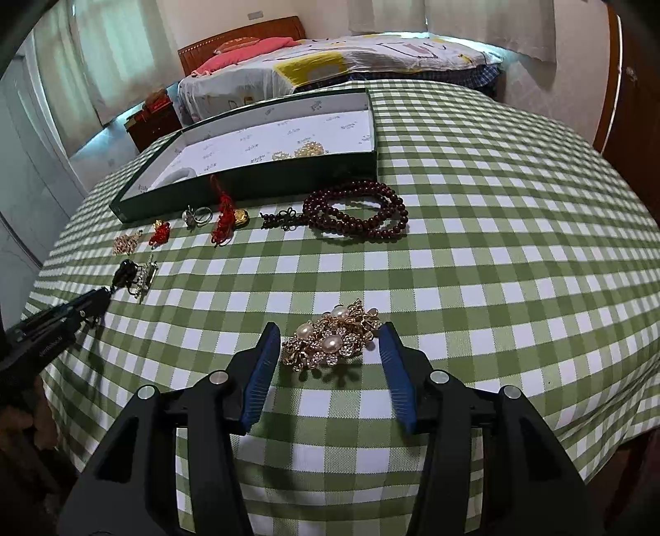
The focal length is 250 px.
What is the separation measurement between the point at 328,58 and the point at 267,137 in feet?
1.587

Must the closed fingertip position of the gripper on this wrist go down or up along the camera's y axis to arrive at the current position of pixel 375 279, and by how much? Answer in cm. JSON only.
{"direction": "up", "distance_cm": 2.8}

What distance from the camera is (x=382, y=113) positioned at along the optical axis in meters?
0.311

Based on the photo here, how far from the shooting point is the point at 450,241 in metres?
0.158

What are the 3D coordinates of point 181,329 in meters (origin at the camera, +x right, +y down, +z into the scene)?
(-0.102, 0.043, 0.148)

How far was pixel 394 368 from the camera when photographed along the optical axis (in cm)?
9.1

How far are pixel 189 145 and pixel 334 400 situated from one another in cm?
46.5

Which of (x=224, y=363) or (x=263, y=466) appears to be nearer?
(x=263, y=466)

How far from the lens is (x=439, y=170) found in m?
0.207

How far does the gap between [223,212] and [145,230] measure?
0.125 m

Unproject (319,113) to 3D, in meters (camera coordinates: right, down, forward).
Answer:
(-0.017, -0.227, 0.330)

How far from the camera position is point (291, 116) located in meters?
0.338

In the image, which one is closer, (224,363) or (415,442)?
(415,442)

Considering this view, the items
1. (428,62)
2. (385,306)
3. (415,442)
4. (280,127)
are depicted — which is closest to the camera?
(415,442)

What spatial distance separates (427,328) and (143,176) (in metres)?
0.406

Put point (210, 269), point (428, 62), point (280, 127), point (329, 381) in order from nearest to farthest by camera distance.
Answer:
point (329, 381) → point (210, 269) → point (280, 127) → point (428, 62)

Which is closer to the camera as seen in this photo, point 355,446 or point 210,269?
point 355,446

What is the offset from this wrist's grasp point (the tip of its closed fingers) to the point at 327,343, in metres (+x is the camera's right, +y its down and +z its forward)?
(-0.003, 0.001, -0.010)

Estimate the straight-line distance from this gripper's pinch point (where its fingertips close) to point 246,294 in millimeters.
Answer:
65

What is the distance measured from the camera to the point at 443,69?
767 mm

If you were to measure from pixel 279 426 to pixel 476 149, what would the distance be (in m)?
0.305

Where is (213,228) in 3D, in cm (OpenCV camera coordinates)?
(-10.3, -3.3, 20.6)

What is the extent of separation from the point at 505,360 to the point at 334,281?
0.364ft

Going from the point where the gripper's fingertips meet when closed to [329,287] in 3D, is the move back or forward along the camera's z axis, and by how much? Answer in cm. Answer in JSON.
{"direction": "forward", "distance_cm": 2.3}

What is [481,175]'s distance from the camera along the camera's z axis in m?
0.198

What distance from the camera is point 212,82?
883 millimetres

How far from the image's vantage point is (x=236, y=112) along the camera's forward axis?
0.335 m
